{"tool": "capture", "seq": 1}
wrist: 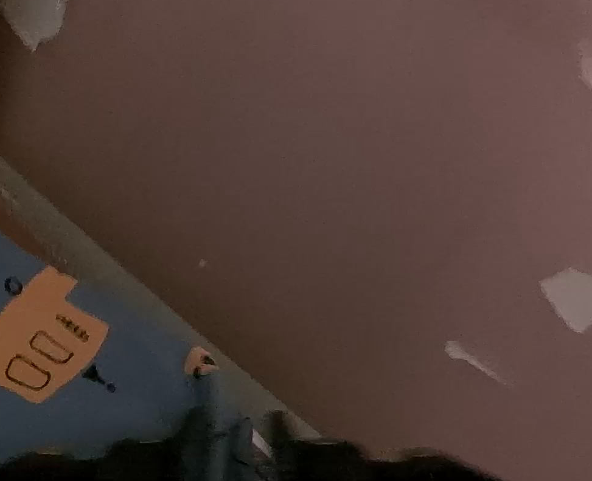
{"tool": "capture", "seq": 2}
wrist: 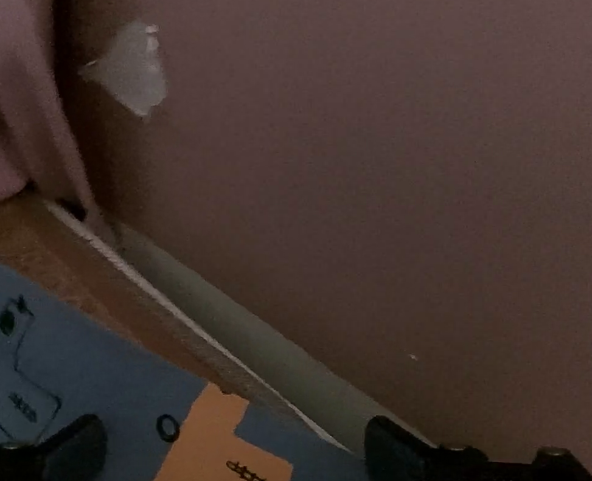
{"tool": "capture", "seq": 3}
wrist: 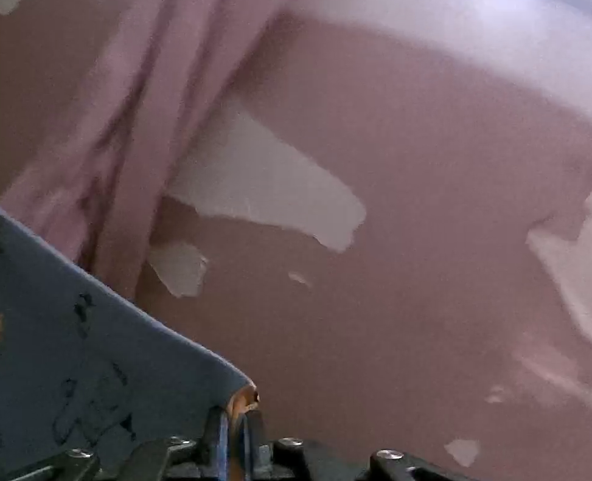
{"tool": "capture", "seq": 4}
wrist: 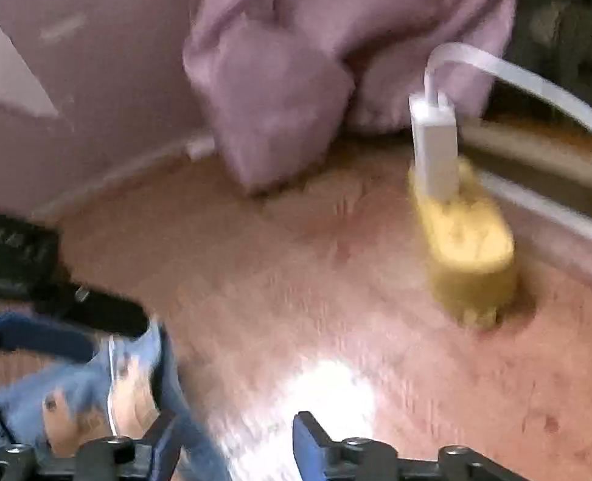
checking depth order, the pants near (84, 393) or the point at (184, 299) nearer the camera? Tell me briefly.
Going with the pants near (84, 393).

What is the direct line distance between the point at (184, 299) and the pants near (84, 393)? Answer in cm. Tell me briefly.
~10 centimeters

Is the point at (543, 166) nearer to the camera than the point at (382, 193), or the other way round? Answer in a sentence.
The point at (543, 166) is nearer the lens.

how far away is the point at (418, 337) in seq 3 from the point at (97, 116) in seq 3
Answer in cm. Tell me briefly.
40 centimeters

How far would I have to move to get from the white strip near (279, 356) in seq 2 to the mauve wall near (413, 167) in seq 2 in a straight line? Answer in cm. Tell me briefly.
Roughly 11 centimeters.

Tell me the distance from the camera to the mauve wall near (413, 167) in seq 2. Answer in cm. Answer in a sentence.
It's about 16 centimeters away.

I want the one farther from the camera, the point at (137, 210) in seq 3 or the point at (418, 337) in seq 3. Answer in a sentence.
The point at (137, 210) in seq 3 is further away.

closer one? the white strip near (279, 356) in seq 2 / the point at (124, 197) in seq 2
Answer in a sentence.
The white strip near (279, 356) in seq 2 is in front.

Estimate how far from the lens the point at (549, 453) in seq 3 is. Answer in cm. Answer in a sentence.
That's 33 centimeters.

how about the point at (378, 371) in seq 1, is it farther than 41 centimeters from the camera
no

